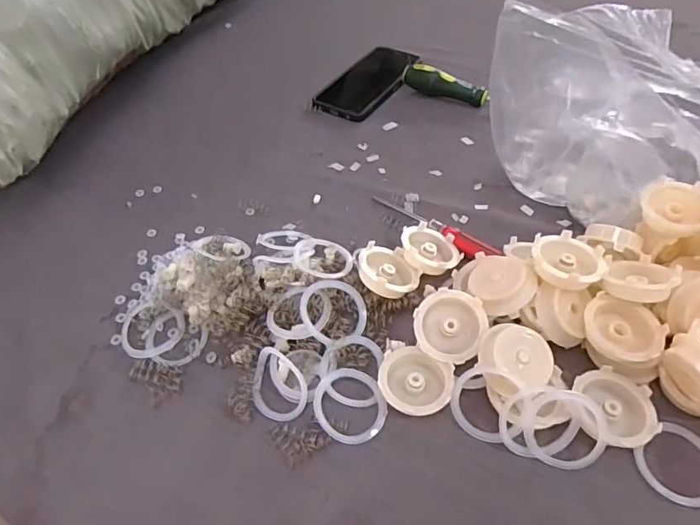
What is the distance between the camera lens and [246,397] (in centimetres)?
35.7

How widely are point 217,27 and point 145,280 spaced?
52.9 centimetres

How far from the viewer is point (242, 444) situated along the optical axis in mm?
342

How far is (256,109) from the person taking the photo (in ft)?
2.042

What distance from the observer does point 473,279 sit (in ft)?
1.278

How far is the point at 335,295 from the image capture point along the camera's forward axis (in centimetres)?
40.3

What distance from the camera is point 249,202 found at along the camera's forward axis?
50.1 cm

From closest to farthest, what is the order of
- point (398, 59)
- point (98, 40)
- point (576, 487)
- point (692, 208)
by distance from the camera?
point (576, 487)
point (692, 208)
point (98, 40)
point (398, 59)

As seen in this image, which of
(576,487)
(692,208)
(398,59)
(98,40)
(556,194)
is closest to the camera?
(576,487)

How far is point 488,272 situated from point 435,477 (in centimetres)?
15.8

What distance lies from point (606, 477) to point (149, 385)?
0.329m

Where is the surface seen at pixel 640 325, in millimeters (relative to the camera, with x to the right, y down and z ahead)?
(214, 46, 359)

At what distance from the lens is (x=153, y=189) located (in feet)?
1.716

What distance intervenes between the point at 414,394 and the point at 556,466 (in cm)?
10.3

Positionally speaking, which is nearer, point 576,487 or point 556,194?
point 576,487

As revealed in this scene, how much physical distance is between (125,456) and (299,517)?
0.433 feet

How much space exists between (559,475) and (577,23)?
0.339 meters

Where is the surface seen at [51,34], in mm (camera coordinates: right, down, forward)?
(-315, -240, 499)

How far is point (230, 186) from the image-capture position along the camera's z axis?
20.48 inches

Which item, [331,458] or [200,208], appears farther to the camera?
[200,208]

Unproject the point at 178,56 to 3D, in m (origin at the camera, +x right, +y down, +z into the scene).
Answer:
(-0.256, -0.307, 0.709)

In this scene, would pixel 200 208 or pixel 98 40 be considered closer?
pixel 200 208

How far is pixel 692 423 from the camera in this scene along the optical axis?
1.117ft
